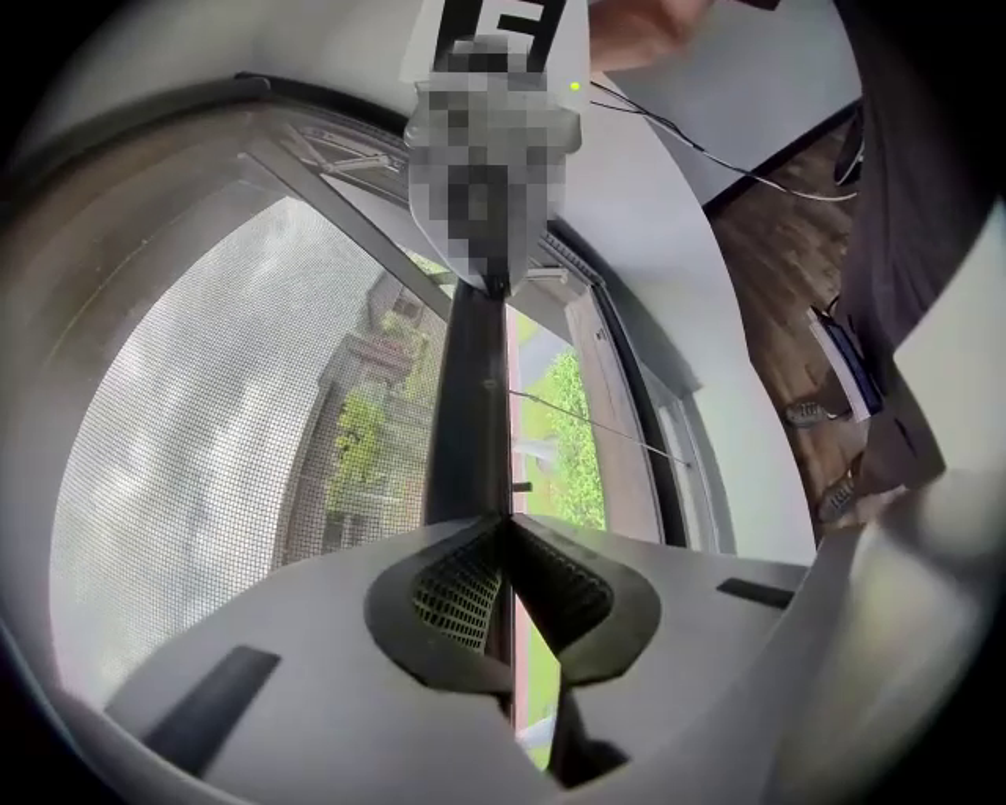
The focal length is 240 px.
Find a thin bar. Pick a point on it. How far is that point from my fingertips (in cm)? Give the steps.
Where the fingertips would meet: pixel (519, 511), depth ≈ 11.0 cm
Thin bar: pixel (467, 408), depth ≈ 11.9 cm
Ahead = object depth − fingertip depth = 11.9 − 11.0 = 0.9 cm
Right of the fingertips ≈ -2.6 cm
Down from the fingertips ≈ -5.1 cm
Straight-line distance = √(ahead² + right² + down²) = √(0.9² + (-2.6)² + (-5.1)²) = 5.8 cm
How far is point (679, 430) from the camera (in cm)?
86.6
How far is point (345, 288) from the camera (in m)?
0.320
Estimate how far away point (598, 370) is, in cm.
42.5
